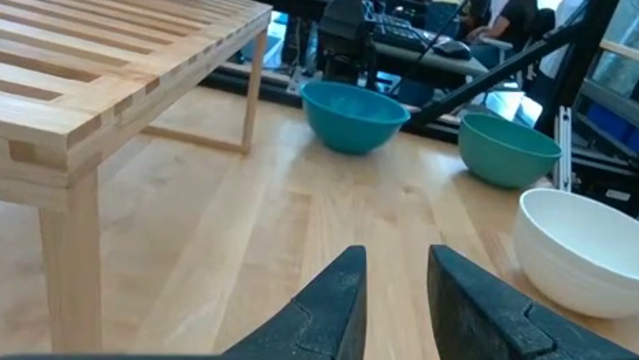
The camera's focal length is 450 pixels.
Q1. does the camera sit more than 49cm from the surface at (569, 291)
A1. no

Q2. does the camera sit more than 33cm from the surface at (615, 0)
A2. yes

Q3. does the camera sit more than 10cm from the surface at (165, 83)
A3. yes

